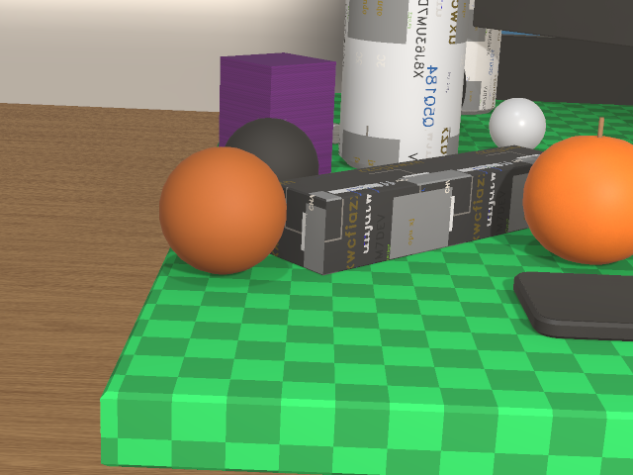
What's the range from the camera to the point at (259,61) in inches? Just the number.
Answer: 27.4
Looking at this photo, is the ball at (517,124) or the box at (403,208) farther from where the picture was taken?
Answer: ball
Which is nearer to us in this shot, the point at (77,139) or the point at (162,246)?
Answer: point at (162,246)
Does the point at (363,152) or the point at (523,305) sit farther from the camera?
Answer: point at (363,152)
